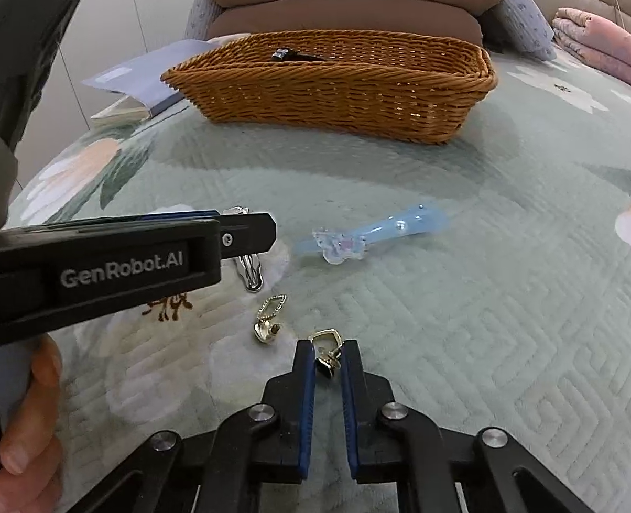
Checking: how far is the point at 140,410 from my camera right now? approx. 11.1 centimetres
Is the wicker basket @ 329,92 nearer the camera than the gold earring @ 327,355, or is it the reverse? the gold earring
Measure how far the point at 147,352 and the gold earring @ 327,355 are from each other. approx. 8.3 centimetres
